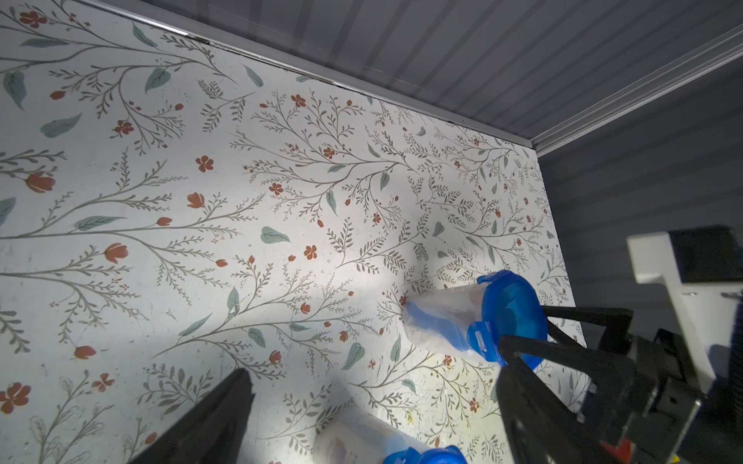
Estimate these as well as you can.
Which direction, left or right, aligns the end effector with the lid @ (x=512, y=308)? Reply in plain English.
Pretty sure it's right.
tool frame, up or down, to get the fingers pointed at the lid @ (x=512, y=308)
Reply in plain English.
Move the gripper down.
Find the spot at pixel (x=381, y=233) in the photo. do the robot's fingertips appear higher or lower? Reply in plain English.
In the photo, the robot's fingertips appear lower than the spot at pixel (x=381, y=233).
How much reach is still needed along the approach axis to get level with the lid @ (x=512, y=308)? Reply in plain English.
Roughly 120 mm ahead of the tips.
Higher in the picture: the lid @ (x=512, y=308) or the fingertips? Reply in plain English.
The lid @ (x=512, y=308) is higher in the picture.
